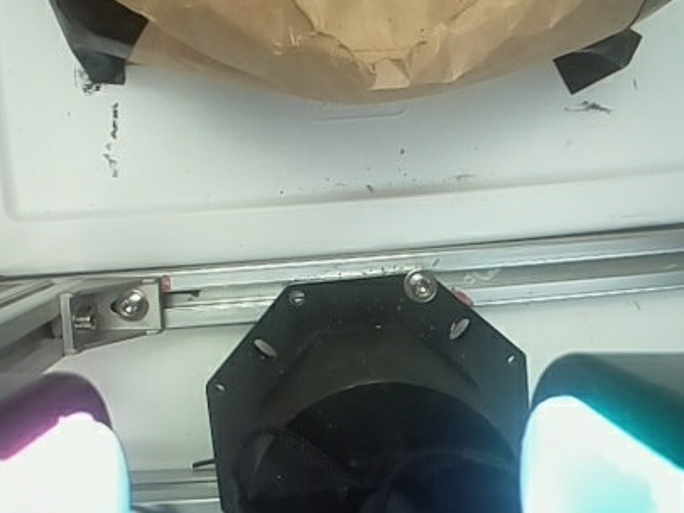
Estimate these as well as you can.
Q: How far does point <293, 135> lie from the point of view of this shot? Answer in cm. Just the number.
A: 27.6
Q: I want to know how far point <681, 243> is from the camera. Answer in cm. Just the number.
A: 30.2
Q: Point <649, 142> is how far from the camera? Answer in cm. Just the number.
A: 29.6
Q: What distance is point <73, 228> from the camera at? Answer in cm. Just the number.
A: 26.6
